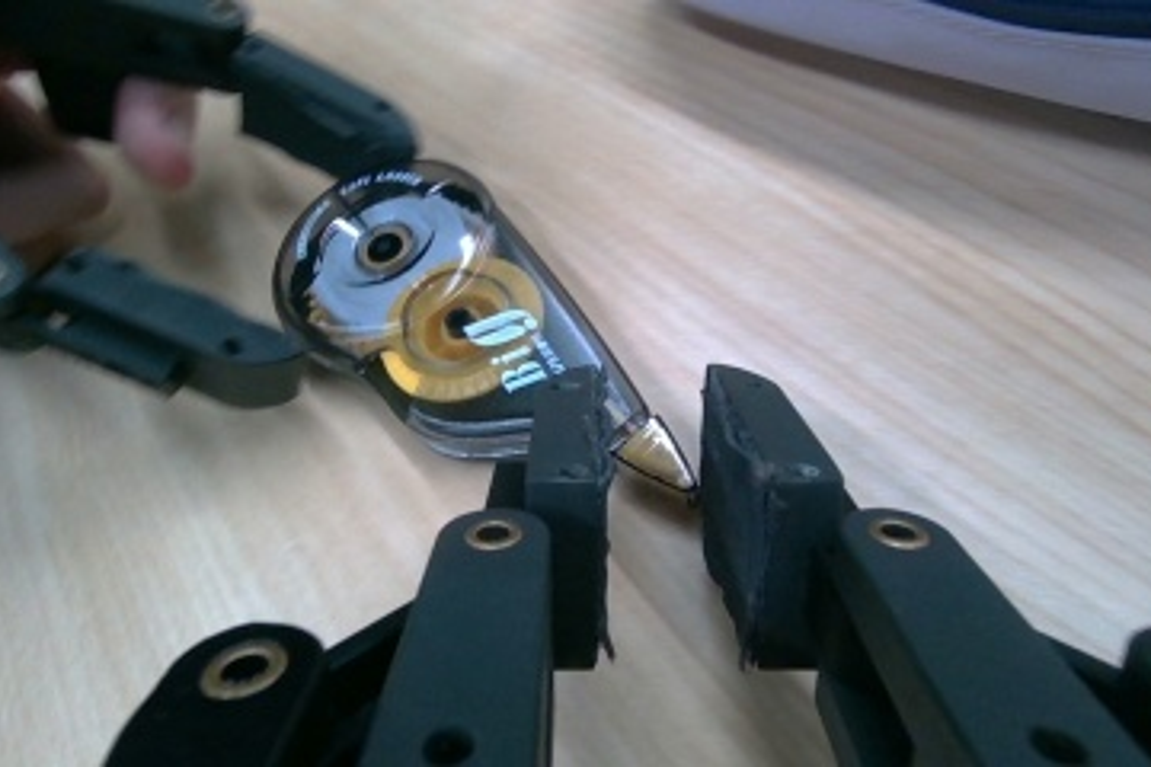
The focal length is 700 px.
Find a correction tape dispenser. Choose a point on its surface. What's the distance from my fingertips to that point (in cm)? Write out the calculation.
Where the fingertips would meet: at (651, 423), depth ~ 11.2 cm
Correction tape dispenser: at (420, 298), depth ~ 13.0 cm
Forward = object depth - fingertip depth = 13.0 - 11.2 = 1.8 cm
Right of the fingertips ~ -4.2 cm
Down from the fingertips ~ -2.2 cm
Distance = sqrt(forward**2 + right**2 + down**2) = sqrt(1.8**2 + (-4.2)**2 + (-2.2)**2) = 5.1 cm
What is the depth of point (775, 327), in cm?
12.5
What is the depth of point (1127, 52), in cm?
10.3
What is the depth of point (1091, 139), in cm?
13.1
